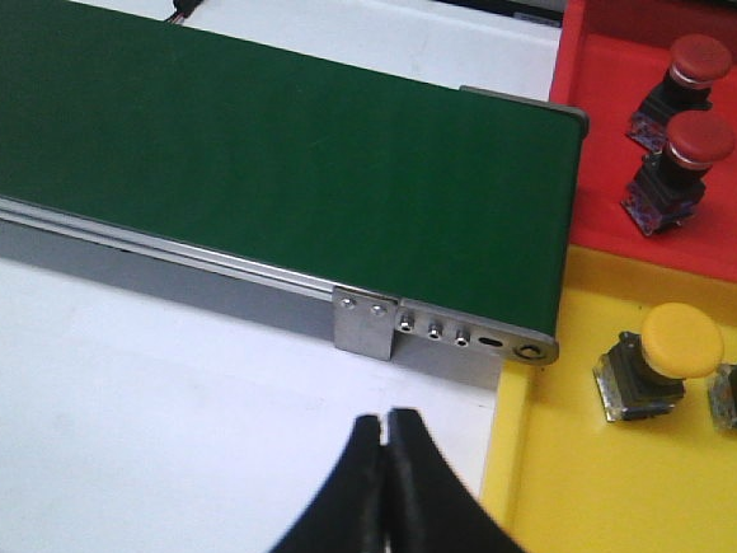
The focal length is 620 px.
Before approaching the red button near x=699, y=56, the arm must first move 0.187 meters right and 0.069 meters up.
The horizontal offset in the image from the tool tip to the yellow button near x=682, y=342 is 0.132 meters right.
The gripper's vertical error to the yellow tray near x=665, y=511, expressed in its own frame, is 0.148 meters down.
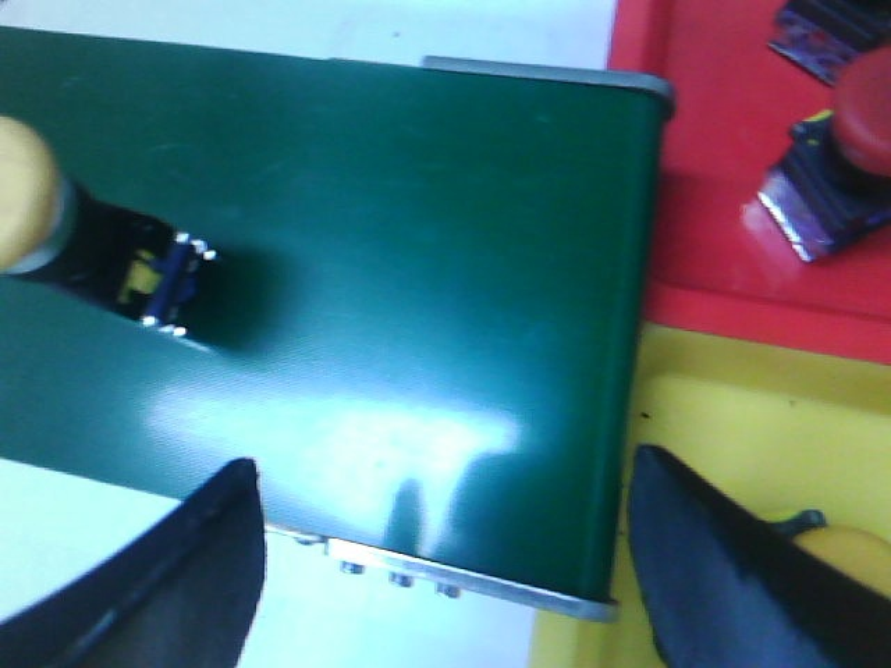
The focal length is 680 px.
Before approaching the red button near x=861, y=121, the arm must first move 0.113 meters right and 0.054 meters up.
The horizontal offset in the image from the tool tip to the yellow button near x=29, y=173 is 0.087 meters left.
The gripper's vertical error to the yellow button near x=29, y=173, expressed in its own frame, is 0.049 meters up.
